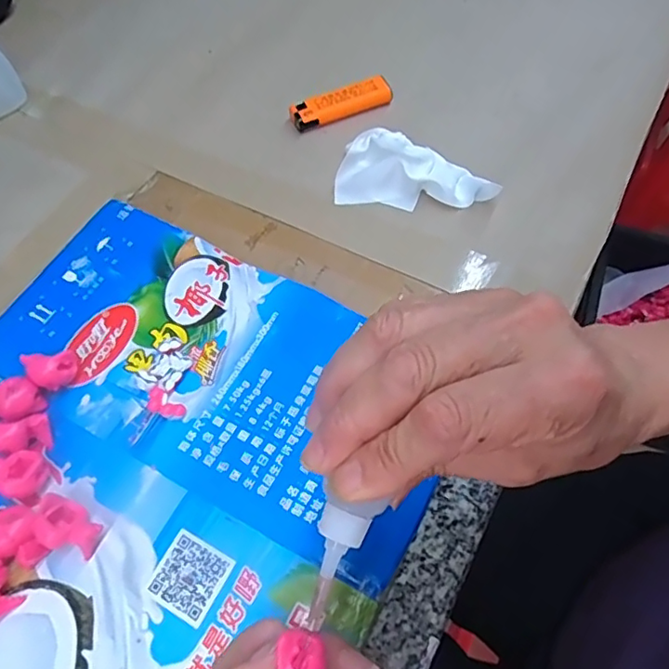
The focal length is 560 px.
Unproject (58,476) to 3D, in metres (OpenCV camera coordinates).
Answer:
(-0.155, 0.079, 0.313)

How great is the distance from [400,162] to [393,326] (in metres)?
0.235

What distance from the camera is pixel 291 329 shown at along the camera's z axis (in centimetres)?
35.5

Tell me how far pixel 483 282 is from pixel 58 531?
11.29 inches

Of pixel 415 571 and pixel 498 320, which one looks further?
pixel 415 571

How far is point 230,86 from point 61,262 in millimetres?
207

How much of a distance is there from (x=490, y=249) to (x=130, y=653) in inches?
12.37

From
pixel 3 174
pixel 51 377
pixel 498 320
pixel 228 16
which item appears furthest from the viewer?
pixel 228 16

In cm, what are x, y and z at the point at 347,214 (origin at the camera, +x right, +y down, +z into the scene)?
(1.0, -8.6, 39.9)

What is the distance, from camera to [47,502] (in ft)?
0.951

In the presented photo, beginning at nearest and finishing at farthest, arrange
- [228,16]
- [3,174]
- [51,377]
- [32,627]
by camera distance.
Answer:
1. [32,627]
2. [51,377]
3. [3,174]
4. [228,16]

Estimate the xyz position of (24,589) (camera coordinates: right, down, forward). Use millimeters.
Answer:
(-159, 131, 287)

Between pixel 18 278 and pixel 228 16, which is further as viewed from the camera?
pixel 228 16

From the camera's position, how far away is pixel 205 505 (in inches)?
11.95

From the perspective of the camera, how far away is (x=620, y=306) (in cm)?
115.1

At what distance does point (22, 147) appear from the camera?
0.442 meters

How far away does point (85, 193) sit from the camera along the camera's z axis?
419mm

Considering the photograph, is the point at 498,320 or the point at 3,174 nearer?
the point at 498,320

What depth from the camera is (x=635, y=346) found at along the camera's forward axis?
0.239 m

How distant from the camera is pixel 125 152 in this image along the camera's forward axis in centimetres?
43.7

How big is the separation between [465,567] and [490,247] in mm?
204

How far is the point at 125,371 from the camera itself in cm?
34.2

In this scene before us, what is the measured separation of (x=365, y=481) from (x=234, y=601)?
14.6 centimetres
